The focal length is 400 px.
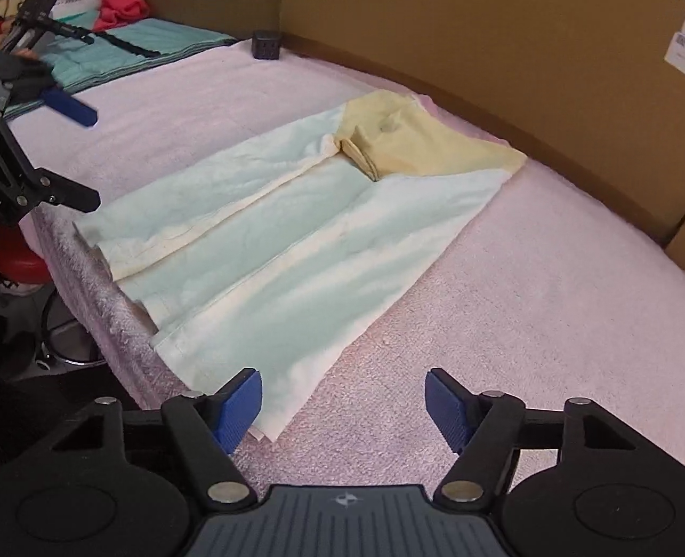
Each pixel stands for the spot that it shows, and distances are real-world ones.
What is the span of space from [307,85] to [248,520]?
1.854 feet

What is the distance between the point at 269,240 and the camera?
0.29 meters

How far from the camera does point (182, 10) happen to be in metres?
0.73

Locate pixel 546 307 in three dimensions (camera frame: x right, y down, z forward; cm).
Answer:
(16.5, 2.2, 29.0)

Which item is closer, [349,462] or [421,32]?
[349,462]

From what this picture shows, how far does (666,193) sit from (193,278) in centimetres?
47.2

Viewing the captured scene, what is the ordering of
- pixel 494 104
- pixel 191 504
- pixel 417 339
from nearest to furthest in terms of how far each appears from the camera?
pixel 191 504, pixel 417 339, pixel 494 104

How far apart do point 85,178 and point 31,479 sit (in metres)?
0.37

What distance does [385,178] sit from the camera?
350mm

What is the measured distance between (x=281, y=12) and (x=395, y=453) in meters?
0.67

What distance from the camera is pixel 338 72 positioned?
0.57m

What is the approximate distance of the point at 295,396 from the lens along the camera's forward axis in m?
0.21

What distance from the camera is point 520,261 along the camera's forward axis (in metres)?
0.32

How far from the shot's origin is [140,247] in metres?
0.26

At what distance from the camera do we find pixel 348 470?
190mm

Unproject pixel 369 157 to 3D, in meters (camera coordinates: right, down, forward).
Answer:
(0.026, -0.115, 0.365)

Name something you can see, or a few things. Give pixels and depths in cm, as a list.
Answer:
- small black cube (265, 45): 56.4 cm
- pale cream shirt (293, 245): 28.4 cm
- folded teal cloth (123, 55): 59.4 cm
- red cloth (126, 7): 77.9 cm
- brown cardboard boxes (496, 42): 37.8 cm

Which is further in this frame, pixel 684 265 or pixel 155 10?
pixel 155 10
